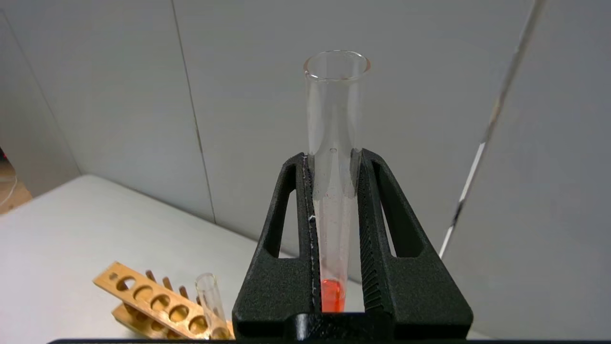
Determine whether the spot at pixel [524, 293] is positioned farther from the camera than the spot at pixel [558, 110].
yes
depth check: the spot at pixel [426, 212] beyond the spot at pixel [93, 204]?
no
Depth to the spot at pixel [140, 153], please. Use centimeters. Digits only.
60.1
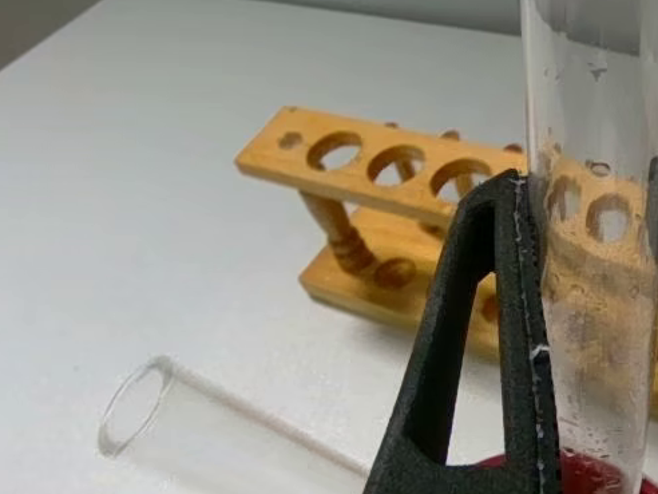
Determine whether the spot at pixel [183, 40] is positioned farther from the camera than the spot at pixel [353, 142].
yes
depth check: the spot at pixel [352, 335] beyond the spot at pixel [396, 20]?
no
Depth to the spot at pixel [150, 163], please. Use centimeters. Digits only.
55.0
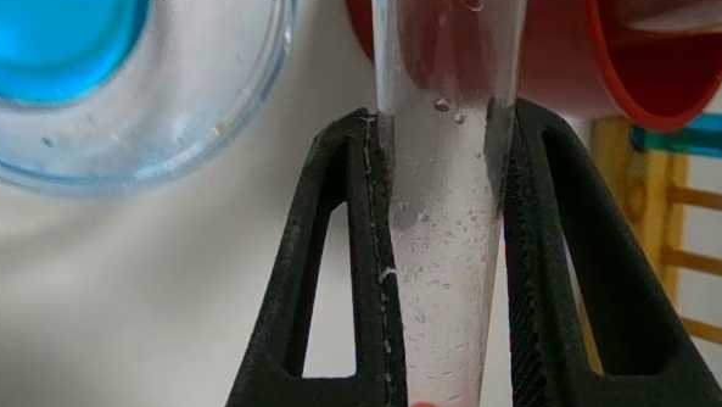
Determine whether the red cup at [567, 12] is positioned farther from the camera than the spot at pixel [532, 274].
yes
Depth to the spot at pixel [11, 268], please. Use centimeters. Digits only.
18.4
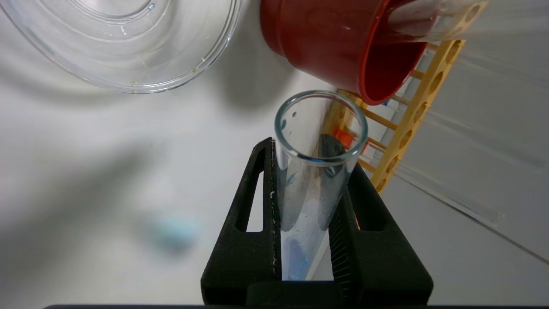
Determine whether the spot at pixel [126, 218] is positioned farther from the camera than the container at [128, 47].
yes
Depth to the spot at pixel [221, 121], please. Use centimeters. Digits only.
21.7
